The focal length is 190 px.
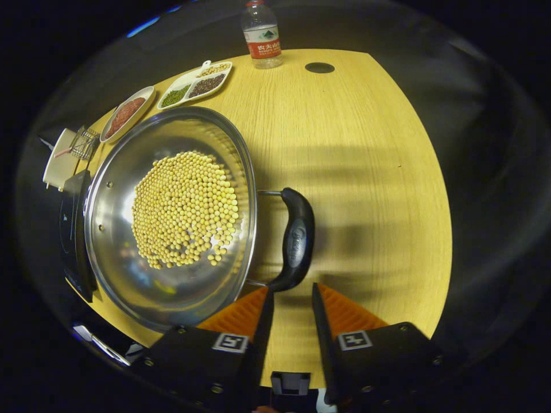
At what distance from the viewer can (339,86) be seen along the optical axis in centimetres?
22.7

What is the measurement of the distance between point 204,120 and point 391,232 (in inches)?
9.25

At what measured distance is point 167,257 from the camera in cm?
20.8

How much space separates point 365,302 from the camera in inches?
5.83

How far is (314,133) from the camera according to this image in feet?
0.682

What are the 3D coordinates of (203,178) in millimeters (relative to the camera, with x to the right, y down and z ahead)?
(-91, -40, 218)

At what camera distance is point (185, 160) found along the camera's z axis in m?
0.230

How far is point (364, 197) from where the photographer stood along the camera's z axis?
0.177m

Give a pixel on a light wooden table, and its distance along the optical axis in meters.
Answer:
[357,148], 0.192 meters

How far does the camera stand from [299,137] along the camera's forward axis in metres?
0.210

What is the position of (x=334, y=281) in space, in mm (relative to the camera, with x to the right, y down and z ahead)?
(57, 84, 161)

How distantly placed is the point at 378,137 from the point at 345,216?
0.410ft

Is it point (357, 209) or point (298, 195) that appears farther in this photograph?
point (357, 209)

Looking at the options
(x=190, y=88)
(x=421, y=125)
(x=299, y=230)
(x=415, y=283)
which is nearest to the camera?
(x=299, y=230)

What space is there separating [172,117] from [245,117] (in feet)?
0.349

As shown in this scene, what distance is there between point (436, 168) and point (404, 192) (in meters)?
0.073

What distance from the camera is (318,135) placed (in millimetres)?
206

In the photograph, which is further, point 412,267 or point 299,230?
point 412,267
